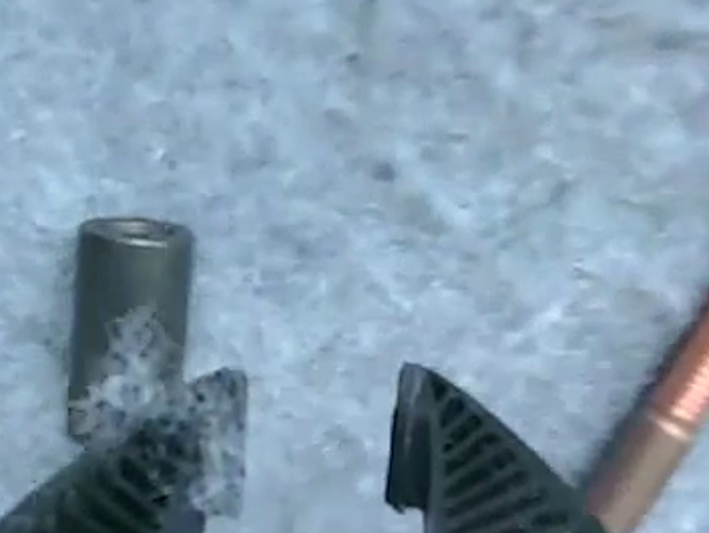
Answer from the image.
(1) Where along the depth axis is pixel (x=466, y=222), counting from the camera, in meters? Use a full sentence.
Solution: The distance from the camera to pixel (x=466, y=222) is 0.146 meters.
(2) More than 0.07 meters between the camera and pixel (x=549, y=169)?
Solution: Yes
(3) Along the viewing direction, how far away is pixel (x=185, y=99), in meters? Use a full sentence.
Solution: The distance from the camera to pixel (x=185, y=99) is 0.143 meters.
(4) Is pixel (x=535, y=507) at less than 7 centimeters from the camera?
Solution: No
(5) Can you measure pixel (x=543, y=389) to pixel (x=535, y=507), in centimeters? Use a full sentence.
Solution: Pixel (x=543, y=389) and pixel (x=535, y=507) are 5.4 centimeters apart.
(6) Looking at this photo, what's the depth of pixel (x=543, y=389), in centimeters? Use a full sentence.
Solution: Measured from the camera, pixel (x=543, y=389) is 15.2 centimeters away.
